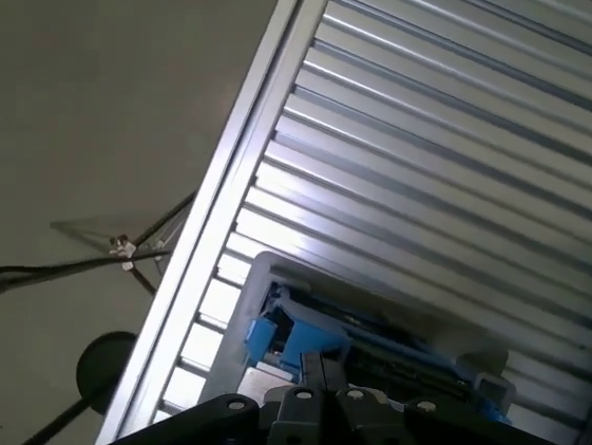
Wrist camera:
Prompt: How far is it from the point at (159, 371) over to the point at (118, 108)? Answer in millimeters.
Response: around 987 millimetres

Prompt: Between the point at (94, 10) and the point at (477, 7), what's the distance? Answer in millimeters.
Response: around 1145 millimetres

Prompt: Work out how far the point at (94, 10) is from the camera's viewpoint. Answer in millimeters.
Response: around 1149 millimetres

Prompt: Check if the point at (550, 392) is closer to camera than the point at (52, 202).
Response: yes

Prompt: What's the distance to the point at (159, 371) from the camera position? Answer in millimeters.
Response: around 330 millimetres

